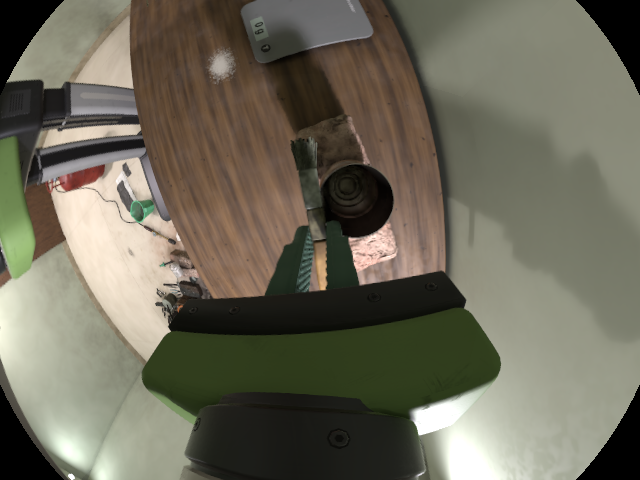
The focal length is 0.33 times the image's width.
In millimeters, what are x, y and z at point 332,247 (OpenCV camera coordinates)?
(8, 5, 131)

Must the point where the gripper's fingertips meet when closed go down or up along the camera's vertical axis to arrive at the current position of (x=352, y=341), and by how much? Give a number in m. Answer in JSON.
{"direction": "down", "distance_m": 0.030}

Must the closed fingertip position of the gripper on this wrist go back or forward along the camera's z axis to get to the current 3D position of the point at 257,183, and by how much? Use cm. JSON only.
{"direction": "forward", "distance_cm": 19.5}

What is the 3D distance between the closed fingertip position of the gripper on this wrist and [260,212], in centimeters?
25.3

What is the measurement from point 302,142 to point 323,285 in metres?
0.13

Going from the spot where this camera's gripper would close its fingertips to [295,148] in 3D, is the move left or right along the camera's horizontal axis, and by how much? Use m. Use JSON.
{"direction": "left", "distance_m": 0.018}

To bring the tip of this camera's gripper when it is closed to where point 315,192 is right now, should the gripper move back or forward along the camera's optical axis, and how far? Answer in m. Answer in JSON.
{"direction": "back", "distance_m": 0.026}

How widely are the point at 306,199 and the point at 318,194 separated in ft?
0.03

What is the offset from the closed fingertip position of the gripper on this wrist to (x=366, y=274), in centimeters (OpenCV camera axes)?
(10.3, 8.0, 26.9)

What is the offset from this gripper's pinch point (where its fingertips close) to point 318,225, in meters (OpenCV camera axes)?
(-0.001, -0.008, -0.014)

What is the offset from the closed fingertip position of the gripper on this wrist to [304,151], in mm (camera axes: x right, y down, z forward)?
(-11, -62, -38)

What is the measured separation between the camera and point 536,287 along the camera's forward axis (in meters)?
0.16

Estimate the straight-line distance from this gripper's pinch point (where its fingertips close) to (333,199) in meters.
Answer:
0.12

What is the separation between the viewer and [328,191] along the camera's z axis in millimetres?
283

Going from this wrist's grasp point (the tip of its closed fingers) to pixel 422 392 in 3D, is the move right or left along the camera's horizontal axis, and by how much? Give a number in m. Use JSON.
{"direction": "right", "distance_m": 0.022}

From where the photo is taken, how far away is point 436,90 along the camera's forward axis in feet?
0.87

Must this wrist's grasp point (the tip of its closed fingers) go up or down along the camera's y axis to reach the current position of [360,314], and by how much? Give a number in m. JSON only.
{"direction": "down", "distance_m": 0.026}

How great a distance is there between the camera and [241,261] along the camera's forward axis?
45.2 cm

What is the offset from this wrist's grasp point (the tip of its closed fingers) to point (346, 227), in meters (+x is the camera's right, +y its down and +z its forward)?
(0.030, -0.010, 0.048)
